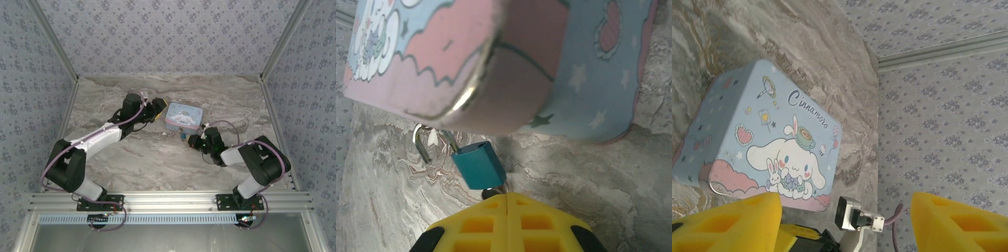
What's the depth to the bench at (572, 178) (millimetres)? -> 93 millimetres
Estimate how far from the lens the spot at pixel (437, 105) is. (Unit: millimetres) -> 37 millimetres
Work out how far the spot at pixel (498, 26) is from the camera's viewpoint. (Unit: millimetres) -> 30 millimetres
